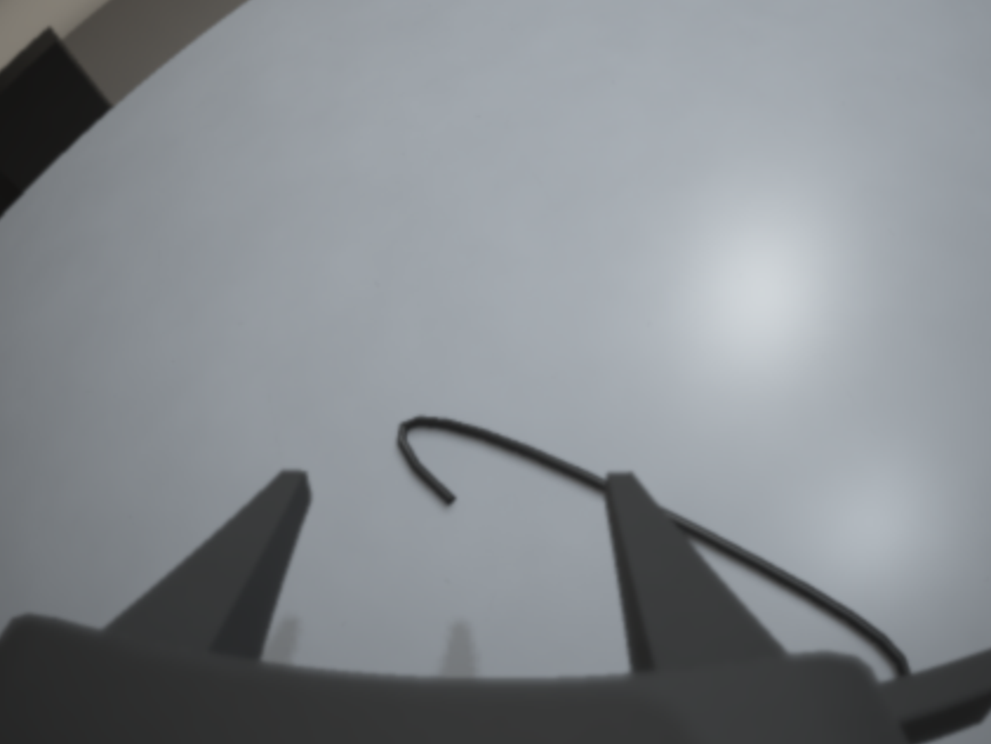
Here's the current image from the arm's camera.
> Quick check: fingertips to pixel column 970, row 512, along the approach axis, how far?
5.1 cm
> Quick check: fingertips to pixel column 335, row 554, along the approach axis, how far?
8.4 cm
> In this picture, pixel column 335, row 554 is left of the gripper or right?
left
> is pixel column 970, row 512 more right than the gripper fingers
yes
